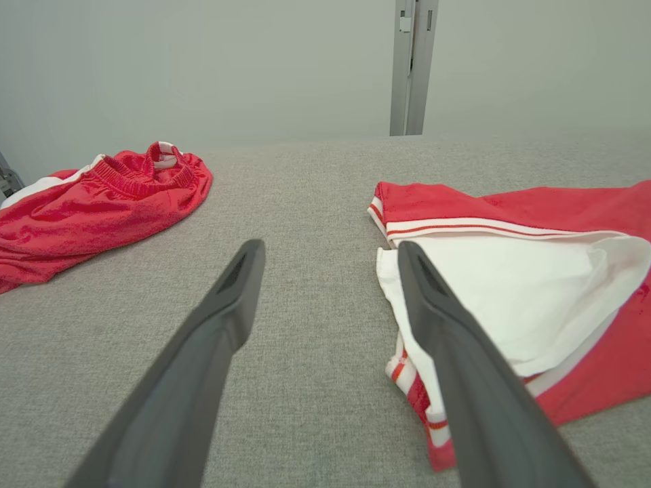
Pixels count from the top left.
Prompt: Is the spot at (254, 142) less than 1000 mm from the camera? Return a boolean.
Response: True

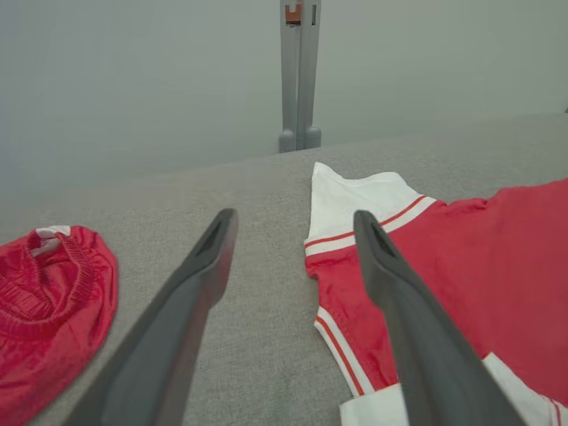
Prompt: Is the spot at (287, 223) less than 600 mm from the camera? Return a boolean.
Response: True

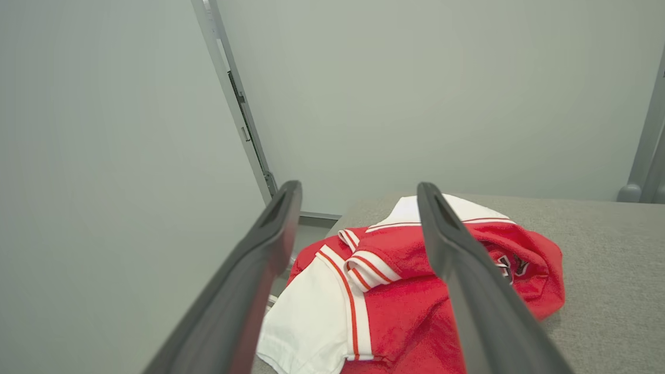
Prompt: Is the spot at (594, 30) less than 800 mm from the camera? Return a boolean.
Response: True

